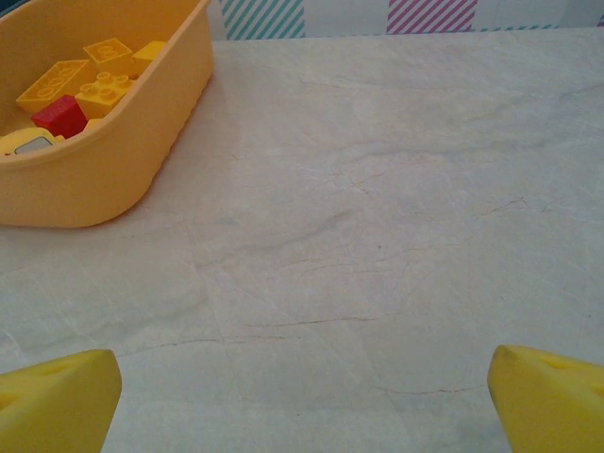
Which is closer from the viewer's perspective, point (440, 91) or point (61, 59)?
point (440, 91)

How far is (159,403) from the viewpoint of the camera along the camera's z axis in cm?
15.7

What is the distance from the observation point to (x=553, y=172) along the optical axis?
23.0 cm

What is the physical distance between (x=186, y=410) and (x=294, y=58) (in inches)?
12.37

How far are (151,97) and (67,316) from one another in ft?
0.42

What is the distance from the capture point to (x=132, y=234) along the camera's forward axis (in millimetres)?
221

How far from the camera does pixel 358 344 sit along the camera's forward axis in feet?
0.55

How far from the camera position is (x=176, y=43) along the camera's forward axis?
23.6 centimetres

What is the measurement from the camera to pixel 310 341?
0.17 m

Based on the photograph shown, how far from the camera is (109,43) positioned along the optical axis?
333mm

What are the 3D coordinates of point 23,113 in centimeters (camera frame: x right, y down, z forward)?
(-21.6, -9.0, 28.8)

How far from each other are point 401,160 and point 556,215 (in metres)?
0.09

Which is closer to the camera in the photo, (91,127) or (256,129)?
(91,127)

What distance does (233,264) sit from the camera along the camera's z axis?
0.662 feet

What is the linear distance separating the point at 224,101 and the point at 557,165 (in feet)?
0.82

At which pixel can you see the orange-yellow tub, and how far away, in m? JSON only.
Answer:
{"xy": [104, 160], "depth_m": 0.192}

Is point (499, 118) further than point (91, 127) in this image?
Yes

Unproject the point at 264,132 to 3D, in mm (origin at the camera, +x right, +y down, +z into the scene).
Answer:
(-25, -72, 279)
